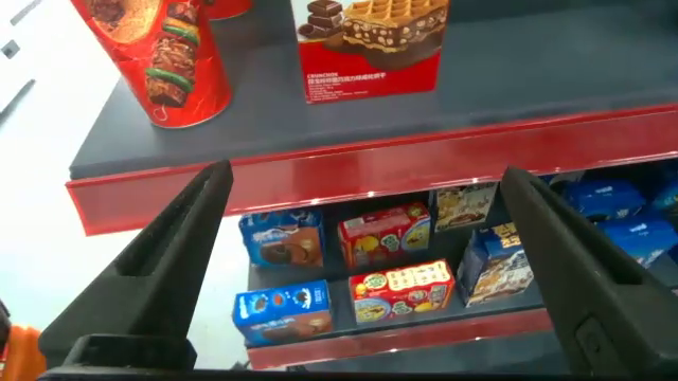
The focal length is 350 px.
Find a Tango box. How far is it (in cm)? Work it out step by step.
Pixel: (371, 40)
Endpoints: (299, 51), (440, 51)
Span in pixels = 440 - 299 = 141 px
Real span ~ 9.6 cm
Distance = focal length * real span / span in pixels = 350 * 9.6 / 141 = 23.8 cm
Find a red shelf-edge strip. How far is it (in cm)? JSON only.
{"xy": [346, 173], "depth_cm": 23.9}
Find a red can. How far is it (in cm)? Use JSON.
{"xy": [154, 33], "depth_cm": 20.9}
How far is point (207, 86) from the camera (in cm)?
24.3
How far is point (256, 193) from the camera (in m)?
0.24
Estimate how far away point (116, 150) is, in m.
0.24
